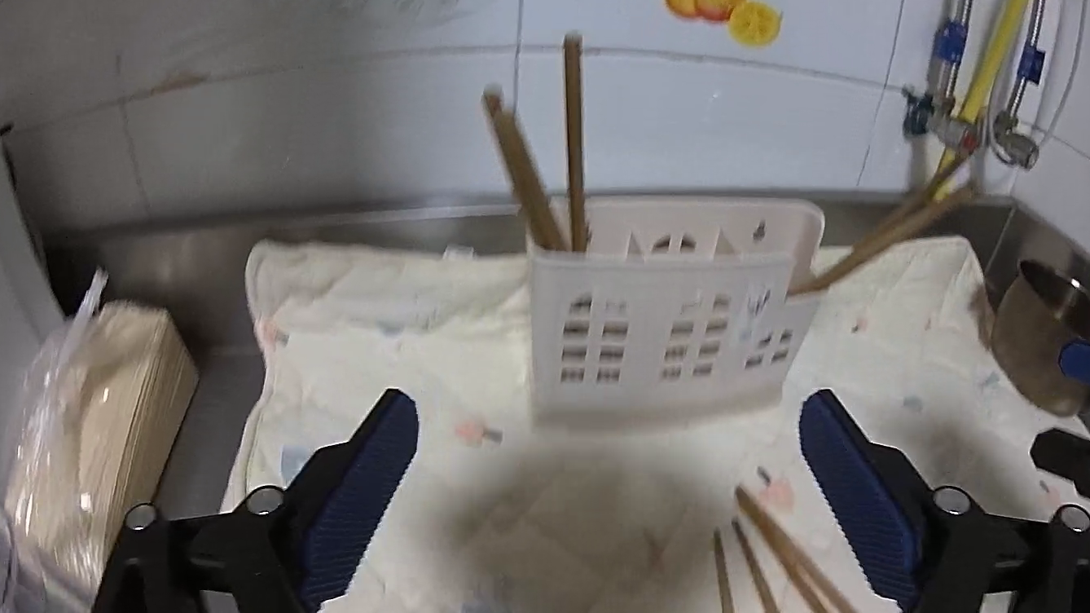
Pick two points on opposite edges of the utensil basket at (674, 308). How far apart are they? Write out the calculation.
True span ≈ 13.8 cm
Edges: (676, 199), (676, 407)
Span in pixels = 407 − 199 = 208 px
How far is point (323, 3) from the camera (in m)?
0.262
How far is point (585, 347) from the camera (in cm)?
28.8
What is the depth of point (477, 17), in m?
0.298
